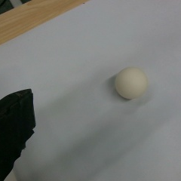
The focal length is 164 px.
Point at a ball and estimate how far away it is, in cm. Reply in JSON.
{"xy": [131, 84], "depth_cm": 18.9}
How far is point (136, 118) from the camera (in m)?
0.207
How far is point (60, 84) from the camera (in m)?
0.230
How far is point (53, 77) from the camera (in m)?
0.235
